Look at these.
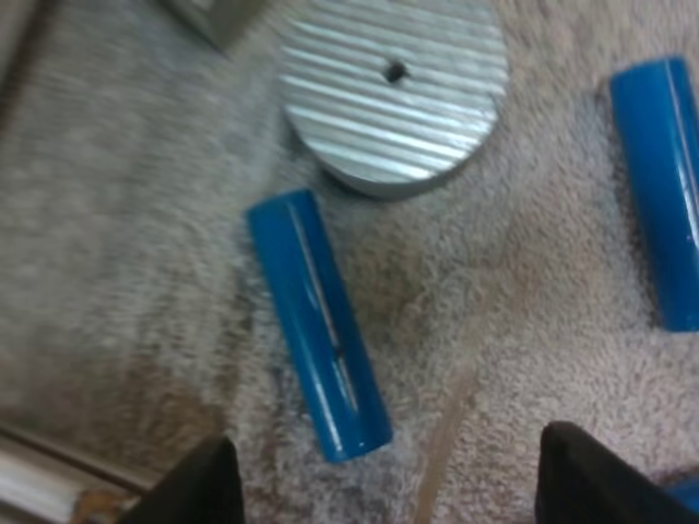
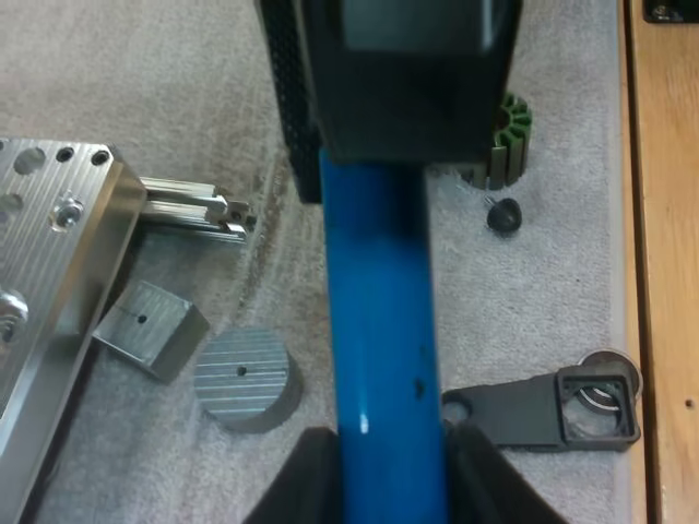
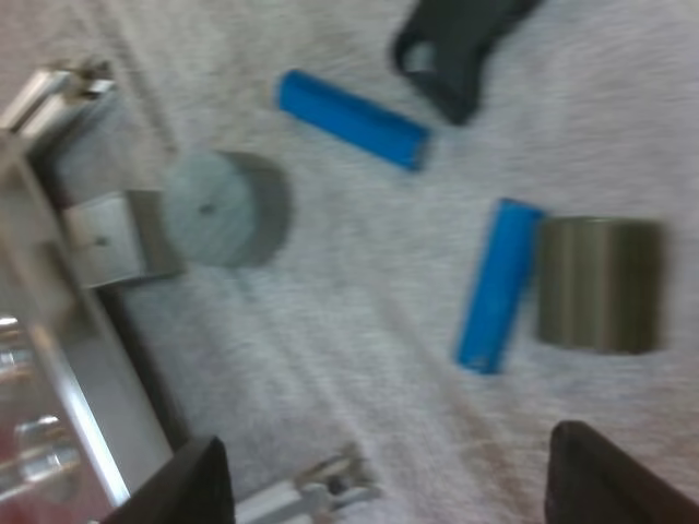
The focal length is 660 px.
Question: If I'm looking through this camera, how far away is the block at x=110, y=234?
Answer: Roughly 305 millimetres from the viewpoint.

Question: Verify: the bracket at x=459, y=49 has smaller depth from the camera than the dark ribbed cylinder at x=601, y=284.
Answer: nope

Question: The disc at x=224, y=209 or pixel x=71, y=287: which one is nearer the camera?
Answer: The closer one is the disc at x=224, y=209.

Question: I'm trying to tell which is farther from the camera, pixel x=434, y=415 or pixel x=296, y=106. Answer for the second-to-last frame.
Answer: Pixel x=296, y=106 is farther.

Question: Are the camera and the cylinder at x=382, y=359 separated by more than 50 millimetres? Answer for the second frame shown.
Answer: yep

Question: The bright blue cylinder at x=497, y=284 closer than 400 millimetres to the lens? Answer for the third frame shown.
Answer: yep

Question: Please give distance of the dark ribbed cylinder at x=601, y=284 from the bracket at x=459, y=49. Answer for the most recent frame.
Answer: 96 millimetres

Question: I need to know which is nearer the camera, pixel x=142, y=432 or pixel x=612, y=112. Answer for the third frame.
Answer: Pixel x=612, y=112, it seems.

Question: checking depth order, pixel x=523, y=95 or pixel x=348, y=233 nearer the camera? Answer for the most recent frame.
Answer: Pixel x=523, y=95.

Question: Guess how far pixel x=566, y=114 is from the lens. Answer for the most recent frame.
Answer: Roughly 234 millimetres from the viewpoint.

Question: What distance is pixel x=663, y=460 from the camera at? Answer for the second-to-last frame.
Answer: It's roughly 311 millimetres from the lens.

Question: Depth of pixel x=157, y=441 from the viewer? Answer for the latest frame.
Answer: Estimated at 310 millimetres.

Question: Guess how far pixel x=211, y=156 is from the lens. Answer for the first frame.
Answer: Around 173 millimetres.

